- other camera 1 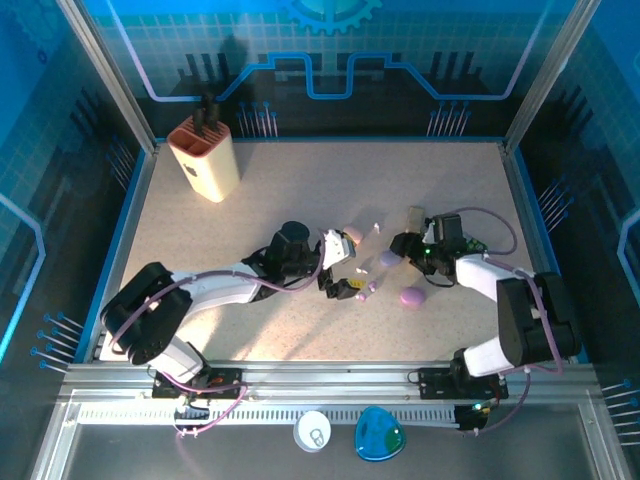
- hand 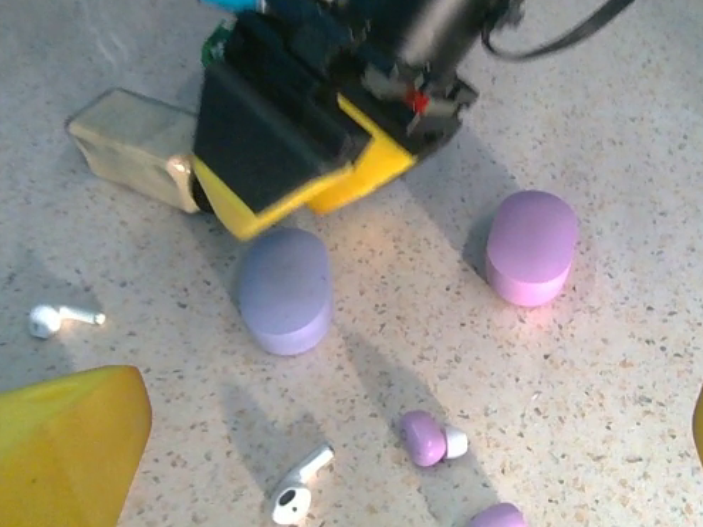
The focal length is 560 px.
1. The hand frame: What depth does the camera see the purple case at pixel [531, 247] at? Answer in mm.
257
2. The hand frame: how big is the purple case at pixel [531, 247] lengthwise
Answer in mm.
58
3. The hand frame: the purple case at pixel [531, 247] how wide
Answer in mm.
40
